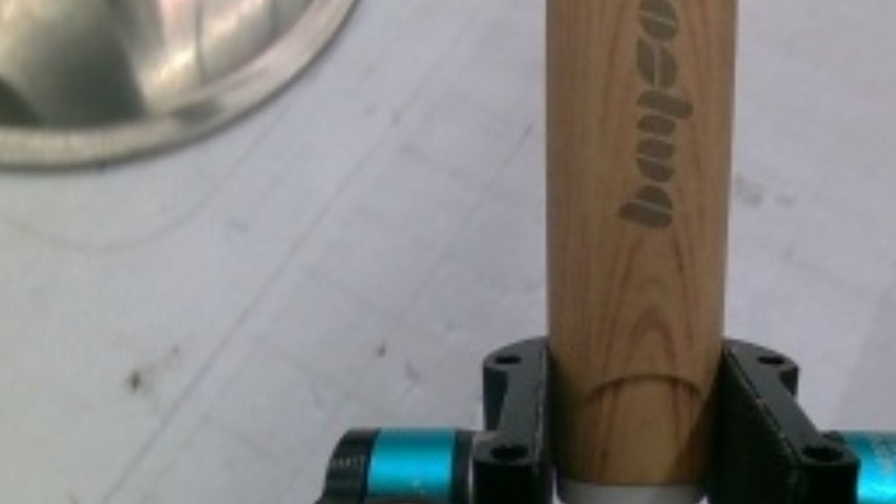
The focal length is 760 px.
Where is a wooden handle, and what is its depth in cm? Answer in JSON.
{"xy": [638, 68], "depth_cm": 7.8}
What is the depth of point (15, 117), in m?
0.18
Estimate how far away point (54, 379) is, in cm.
16.6
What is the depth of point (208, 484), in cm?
15.9
